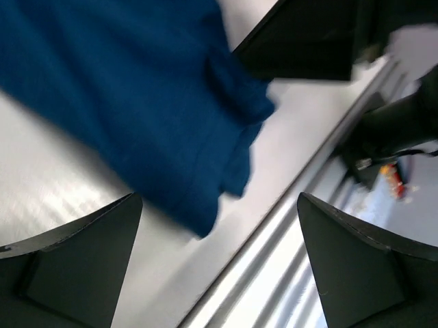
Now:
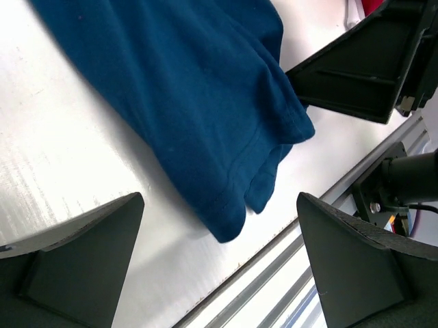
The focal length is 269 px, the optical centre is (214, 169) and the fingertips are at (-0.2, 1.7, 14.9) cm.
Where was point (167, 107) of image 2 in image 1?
[112, 116]
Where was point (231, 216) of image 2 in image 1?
[203, 211]
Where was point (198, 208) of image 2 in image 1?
[168, 209]
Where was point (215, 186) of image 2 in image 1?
[182, 183]
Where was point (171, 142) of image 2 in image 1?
[124, 150]
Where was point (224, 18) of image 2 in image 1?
[153, 11]
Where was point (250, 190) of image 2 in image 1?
[225, 178]
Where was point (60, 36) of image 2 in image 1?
out of view
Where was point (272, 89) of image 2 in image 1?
[217, 73]
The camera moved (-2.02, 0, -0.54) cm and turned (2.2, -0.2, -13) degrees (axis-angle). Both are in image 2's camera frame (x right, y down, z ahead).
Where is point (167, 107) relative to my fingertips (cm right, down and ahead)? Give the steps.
In image 1: (112, 116)
Lens distortion: small
With the camera's turn undone = (112, 116) rotated by (-2.2, 0.2, 13) degrees = (127, 105)
Parallax in x = 127 − 167 = -40 px
Pixels from centre = 127 − 214 = -87 px
Depth = (focal length × move right − pixels from centre × move ahead) ÷ parallax = (269 × (-2.02) − (-87) × (-0.54)) ÷ (-40) = (-543.38 − 46.98) ÷ (-40) = -590.36 ÷ (-40) = 14.8 cm
Right of the camera = (x − centre x) × depth ÷ focal length = (167 − 214) × 14.8 ÷ 269 = -2.6 cm
Down from the camera = (y − centre y) × depth ÷ focal length = (107 − 169) × 14.8 ÷ 269 = -3.4 cm
From the fingertips = (right, down, depth) − fingertips = (-2.6, -3.4, 14.8) − (-0.2, 1.7, 14.9) = (-2.4, -5.1, -0.1) cm
Between the fingers? no
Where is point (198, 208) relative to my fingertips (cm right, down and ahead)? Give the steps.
In image 1: (168, 209)
Lens distortion: small
With the camera's turn undone = (168, 209) rotated by (-2.2, 0.2, 13) degrees = (160, 208)
Parallax in x = 160 − 198 = -38 px
Pixels from centre = 160 − 214 = -54 px
Depth = (focal length × move right − pixels from centre × move ahead) ÷ parallax = (269 × (-2.02) − (-54) × (-0.54)) ÷ (-38) = (-543.38 − 29.16) ÷ (-38) = -572.54 ÷ (-38) = 15.1 cm
Right of the camera = (x − centre x) × depth ÷ focal length = (198 − 214) × 15.1 ÷ 269 = -0.9 cm
Down from the camera = (y − centre y) × depth ÷ focal length = (208 − 169) × 15.1 ÷ 269 = 2.2 cm
From the fingertips = (right, down, depth) − fingertips = (-0.9, 2.2, 15.1) − (-0.2, 1.7, 14.9) = (-0.7, 0.5, 0.2) cm
Between the fingers? yes
